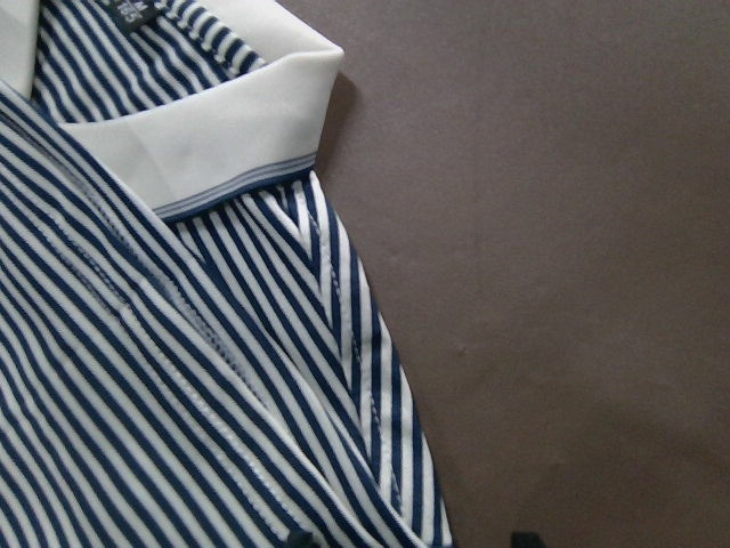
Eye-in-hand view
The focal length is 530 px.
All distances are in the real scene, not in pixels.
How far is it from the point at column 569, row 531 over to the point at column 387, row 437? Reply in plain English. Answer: From the point at column 569, row 531 to the point at column 387, row 437 it is 55 millimetres.
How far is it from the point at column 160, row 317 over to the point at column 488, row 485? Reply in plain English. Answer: From the point at column 160, row 317 to the point at column 488, row 485 it is 113 millimetres.
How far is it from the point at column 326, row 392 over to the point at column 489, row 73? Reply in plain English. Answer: From the point at column 326, row 392 to the point at column 489, row 73 it is 114 millimetres.
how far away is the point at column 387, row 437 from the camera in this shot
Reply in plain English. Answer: From the look of it, the point at column 387, row 437 is 153 millimetres from the camera.
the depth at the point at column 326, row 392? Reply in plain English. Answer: Along the camera's viewing axis, the point at column 326, row 392 is 158 millimetres out.
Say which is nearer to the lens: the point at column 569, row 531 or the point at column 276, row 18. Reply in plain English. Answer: Between the point at column 569, row 531 and the point at column 276, row 18, the one closer to the camera is the point at column 569, row 531.
